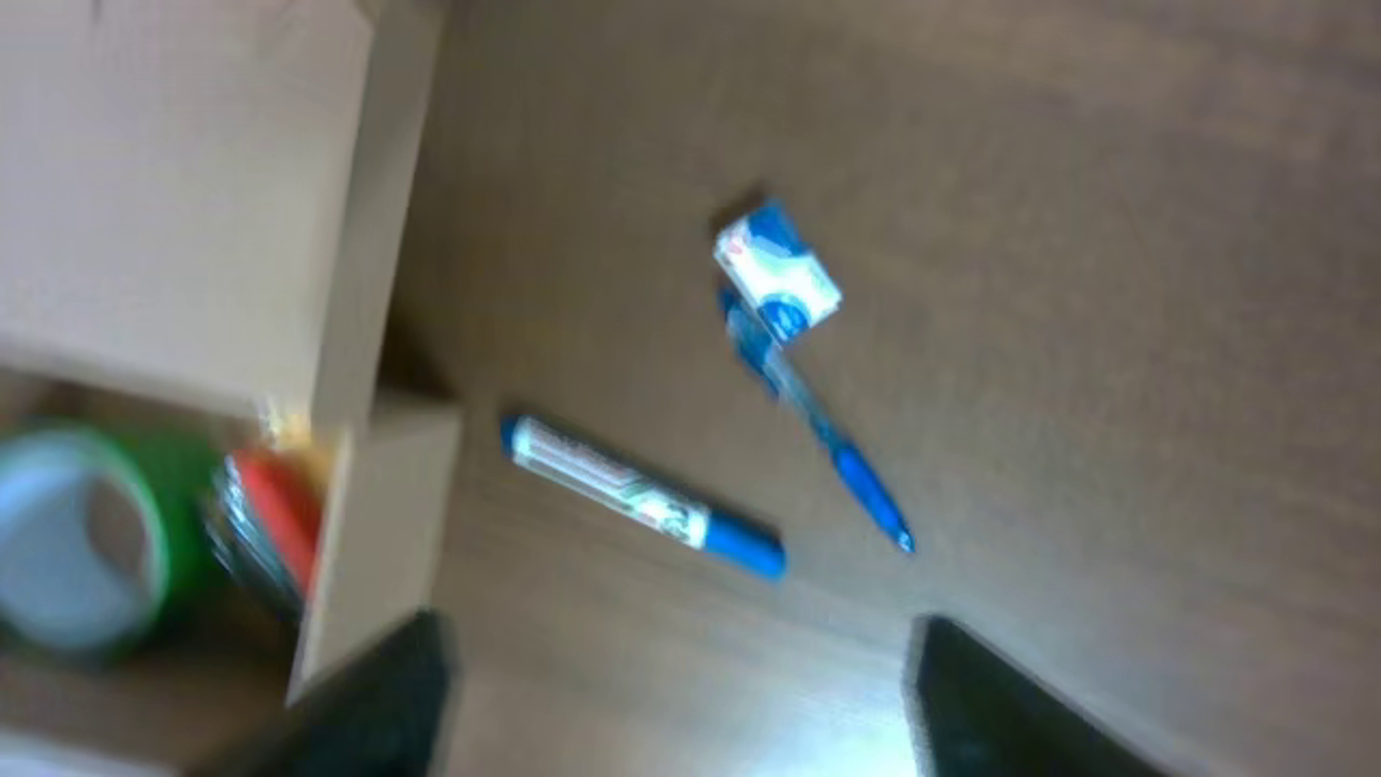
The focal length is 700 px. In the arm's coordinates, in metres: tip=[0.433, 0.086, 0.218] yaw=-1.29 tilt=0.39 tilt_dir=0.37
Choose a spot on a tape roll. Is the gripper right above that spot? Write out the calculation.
Tape roll: at (108, 562)
Going straight down, the gripper lands at: (705, 444)
Error right in the image ≈ -0.288 m
Error up in the image ≈ -0.061 m
Image right, in the arm's axes = (cos(yaw), sin(yaw)) = (cos(-1.29), sin(-1.29)) = (0.277, -0.961)
Image up, in the arm's axes = (-sin(yaw), cos(yaw)) = (0.961, 0.277)
Move = error right · image right + error up · image up = -0.288 · (0.277, -0.961) + (-0.061) · (0.961, 0.277) = (-0.138, 0.260) m
Goal = tip + move = (0.433, 0.086) + (-0.138, 0.260) = (0.295, 0.346) m
Distance to move = √((-0.138)² + 0.260²) = 0.294 m
Lined up (within 0.02 m)? 0.294 ≥ 0.02, so no
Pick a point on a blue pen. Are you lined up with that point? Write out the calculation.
Blue pen: at (749, 335)
Going straight down, the gripper lands at: (705, 444)
Error right in the image ≈ 0.019 m
Error up in the image ≈ 0.050 m
Image right, in the arm's axes = (cos(yaw), sin(yaw)) = (cos(-1.29), sin(-1.29)) = (0.277, -0.961)
Image up, in the arm's axes = (-sin(yaw), cos(yaw)) = (0.961, 0.277)
Move = error right · image right + error up · image up = 0.019 · (0.277, -0.961) + 0.050 · (0.961, 0.277) = (0.053, -0.004) m
Goal = tip + move = (0.433, 0.086) + (0.053, -0.004) = (0.486, 0.082) m
Distance to move = √(0.053² + (-0.004)²) = 0.053 m
Lined up (within 0.02 m)? 0.053 ≥ 0.02, so no
